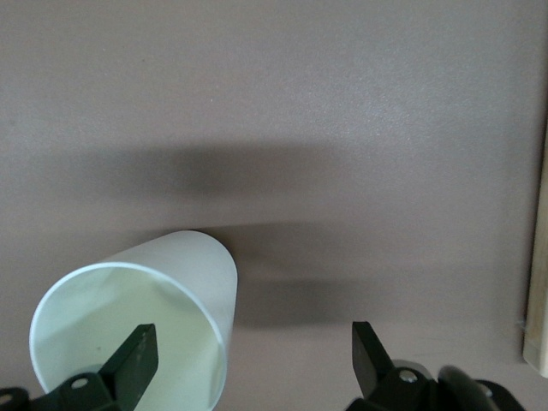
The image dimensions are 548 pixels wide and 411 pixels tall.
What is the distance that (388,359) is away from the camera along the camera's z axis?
0.12 m

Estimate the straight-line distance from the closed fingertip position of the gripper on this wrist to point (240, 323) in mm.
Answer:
46

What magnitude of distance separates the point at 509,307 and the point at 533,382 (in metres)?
0.05

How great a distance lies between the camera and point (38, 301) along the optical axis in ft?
0.70

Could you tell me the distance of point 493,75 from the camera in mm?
170

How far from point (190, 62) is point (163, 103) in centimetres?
2.7

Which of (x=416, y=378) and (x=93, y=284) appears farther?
(x=93, y=284)

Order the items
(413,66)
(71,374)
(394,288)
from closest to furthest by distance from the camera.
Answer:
1. (71,374)
2. (413,66)
3. (394,288)

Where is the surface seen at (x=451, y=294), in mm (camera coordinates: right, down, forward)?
(103, 52, 194)

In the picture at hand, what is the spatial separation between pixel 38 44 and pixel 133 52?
5.4cm

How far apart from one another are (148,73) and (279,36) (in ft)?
0.24

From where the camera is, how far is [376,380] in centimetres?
11.2

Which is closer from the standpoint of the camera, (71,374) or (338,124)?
(71,374)

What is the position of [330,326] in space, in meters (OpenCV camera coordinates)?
(0.033, 0.073, 0.202)

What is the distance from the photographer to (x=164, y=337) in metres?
0.18

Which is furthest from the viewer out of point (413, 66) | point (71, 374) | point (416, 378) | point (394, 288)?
point (394, 288)

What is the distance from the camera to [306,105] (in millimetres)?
179

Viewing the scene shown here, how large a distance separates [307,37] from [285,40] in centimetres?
1.2

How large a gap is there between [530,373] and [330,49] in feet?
0.74

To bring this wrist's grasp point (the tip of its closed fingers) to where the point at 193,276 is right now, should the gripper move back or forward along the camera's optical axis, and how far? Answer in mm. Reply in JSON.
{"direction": "back", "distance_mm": 31}

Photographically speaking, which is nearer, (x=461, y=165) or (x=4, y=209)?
(x=461, y=165)

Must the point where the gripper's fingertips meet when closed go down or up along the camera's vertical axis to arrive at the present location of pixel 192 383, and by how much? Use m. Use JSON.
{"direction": "down", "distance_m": 0.019}

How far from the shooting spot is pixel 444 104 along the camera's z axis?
0.570 ft

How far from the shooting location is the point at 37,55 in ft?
0.60

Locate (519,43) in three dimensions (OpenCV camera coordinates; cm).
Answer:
(12.3, -8.3, 16.6)

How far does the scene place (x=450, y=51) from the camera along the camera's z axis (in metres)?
0.17

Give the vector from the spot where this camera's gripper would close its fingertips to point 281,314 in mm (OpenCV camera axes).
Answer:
(14, 6, 39)
